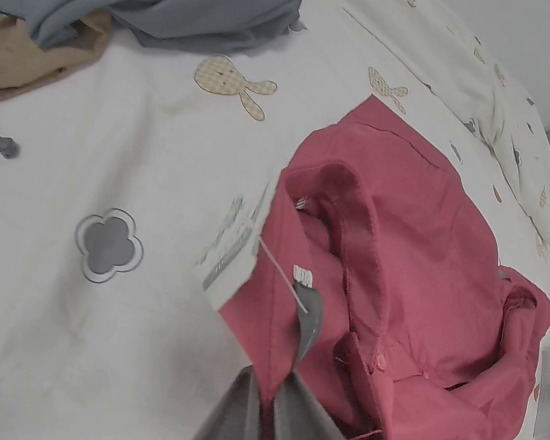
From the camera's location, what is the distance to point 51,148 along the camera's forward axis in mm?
154

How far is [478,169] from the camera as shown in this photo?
0.46m

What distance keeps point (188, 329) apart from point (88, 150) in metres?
0.14

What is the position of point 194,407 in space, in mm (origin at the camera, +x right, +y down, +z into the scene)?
(-51, 122, 151)

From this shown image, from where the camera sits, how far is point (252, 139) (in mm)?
236

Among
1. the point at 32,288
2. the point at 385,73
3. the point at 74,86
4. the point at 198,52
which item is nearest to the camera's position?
the point at 32,288

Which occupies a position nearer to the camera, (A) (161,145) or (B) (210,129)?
(A) (161,145)

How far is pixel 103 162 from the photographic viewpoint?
169mm

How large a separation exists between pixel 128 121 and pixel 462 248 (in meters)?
0.33

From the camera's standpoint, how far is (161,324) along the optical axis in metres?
0.16

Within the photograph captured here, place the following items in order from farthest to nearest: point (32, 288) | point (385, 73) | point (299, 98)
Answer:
point (385, 73) → point (299, 98) → point (32, 288)

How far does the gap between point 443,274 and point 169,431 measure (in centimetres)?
27.0

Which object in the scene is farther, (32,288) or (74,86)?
(74,86)

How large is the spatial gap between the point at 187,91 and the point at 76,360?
21.9cm

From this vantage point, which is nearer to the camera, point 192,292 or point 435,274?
point 192,292

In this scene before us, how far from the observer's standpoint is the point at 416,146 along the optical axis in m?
0.25

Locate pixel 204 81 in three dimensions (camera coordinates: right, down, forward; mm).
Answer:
(-64, -127, 230)

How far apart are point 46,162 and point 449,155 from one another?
52.2 cm

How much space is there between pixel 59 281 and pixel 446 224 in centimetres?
31.4

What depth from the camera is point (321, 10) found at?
384 millimetres

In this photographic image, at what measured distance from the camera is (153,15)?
0.17 meters

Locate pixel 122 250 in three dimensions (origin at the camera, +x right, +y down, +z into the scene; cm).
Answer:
(-9.8, 1.9, 16.1)

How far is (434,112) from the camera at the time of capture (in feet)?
1.44
